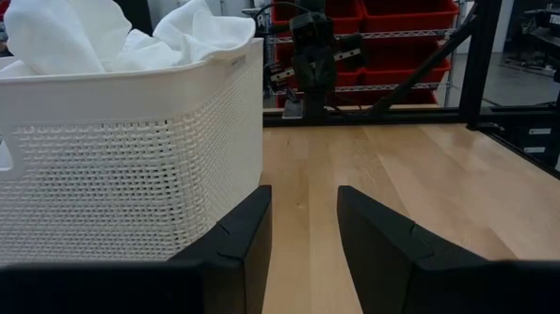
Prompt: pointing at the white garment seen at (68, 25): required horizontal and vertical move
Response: Left 15.2 centimeters, up 6.3 centimeters.

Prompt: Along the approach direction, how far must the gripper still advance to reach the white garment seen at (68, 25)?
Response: About 11.9 centimeters.

